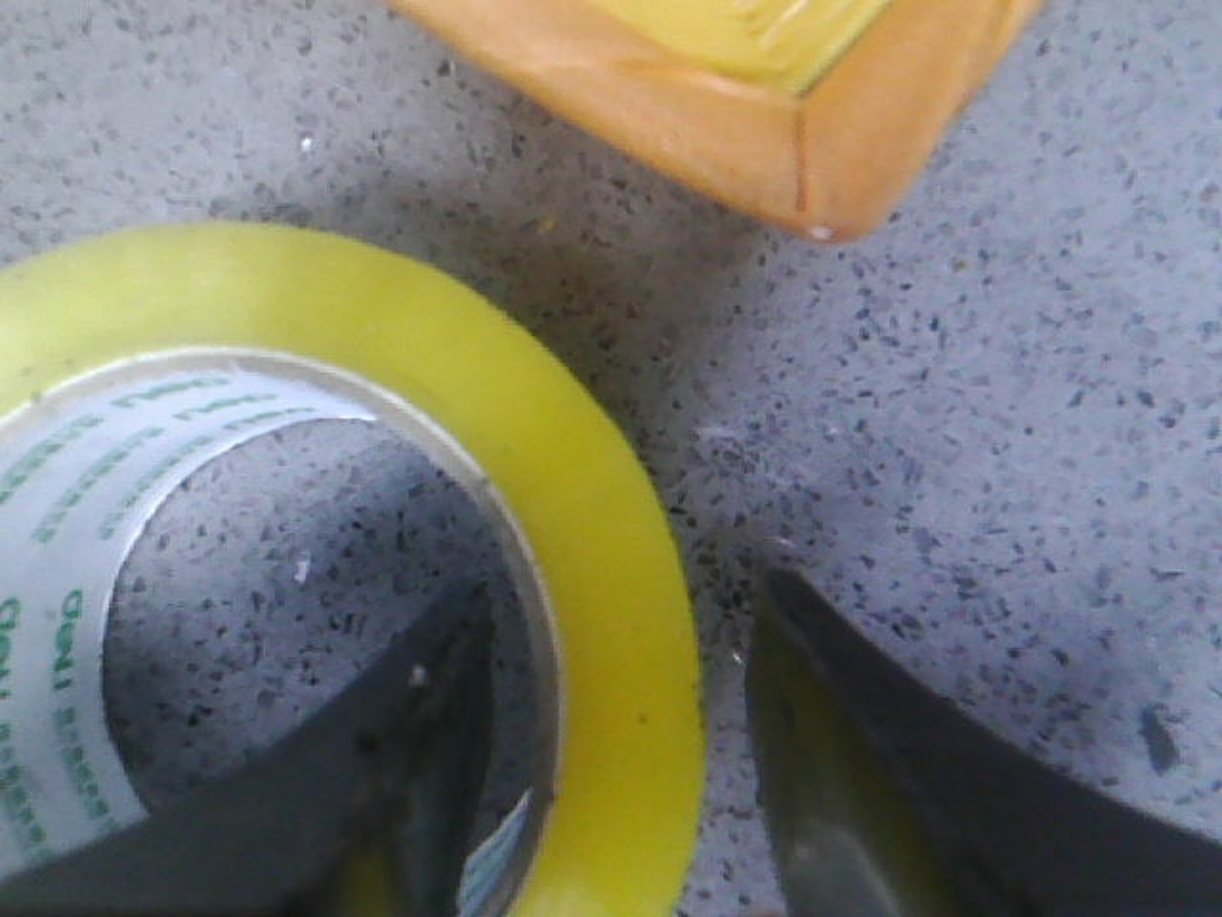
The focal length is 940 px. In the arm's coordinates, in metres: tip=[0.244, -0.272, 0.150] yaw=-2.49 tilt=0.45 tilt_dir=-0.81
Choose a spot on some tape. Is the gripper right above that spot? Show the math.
Tape: at (163, 344)
Spot straight below the gripper: (608, 688)
Error right in the picture ≈ -0.046 m
Error up in the picture ≈ 0.038 m
Picture right, in the arm's axes = (cos(yaw), sin(yaw)) = (cos(-2.49), sin(-2.49)) = (-0.795, -0.606)
Picture up, in the arm's axes = (-sin(yaw), cos(yaw)) = (0.606, -0.795)
Move = error right × picture right + error up × picture up = -0.046 × (-0.795, -0.606) + 0.038 × (0.606, -0.795) = (0.060, -0.002) m
Target = tip + move = (0.244, -0.272) + (0.060, -0.002) = (0.304, -0.274) m
Length of the move = √(0.060² + (-0.002)²) = 0.060 m
Lined up (within 0.02 m)? 0.060 ≥ 0.02, so no
